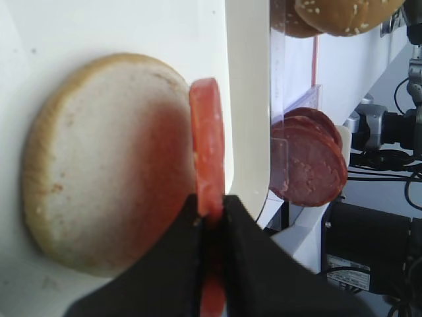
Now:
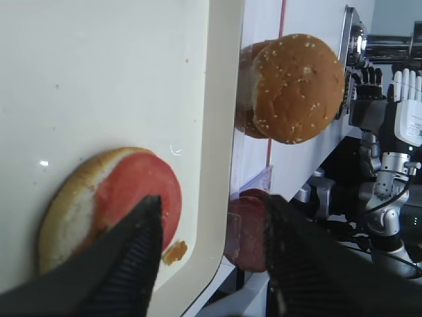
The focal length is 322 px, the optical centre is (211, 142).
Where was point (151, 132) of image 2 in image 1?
[152, 22]
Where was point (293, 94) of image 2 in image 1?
out of view
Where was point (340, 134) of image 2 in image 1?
[389, 55]
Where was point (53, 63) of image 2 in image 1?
out of view
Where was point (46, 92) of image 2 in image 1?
out of view
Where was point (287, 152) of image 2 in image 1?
[336, 68]
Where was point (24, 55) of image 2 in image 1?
out of view
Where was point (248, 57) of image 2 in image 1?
out of view
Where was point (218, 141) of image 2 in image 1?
[250, 41]
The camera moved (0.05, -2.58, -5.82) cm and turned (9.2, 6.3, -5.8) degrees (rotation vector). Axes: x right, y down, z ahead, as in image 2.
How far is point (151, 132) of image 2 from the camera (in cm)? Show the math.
Same point in image 1: (152, 22)
Lens distortion: small
Without the rotation = (152, 22) rotated by (-9.2, -6.3, 5.8) degrees = (128, 69)
Shift in y = 69 - 132 = -63 px
Pixels from centre = 69 - 142 = -73 px
Depth = (focal length × move down - pixels from centre × move ahead) / shift = (322 × (-2.58) - (-73) × (-5.82)) / (-63) = (-830.76 - 424.86) / (-63) = -1255.62 / (-63) = 19.9 cm
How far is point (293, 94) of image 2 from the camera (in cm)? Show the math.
Same point in image 1: out of view, so can't triangulate
Estimated depth ≈ 25.0 cm
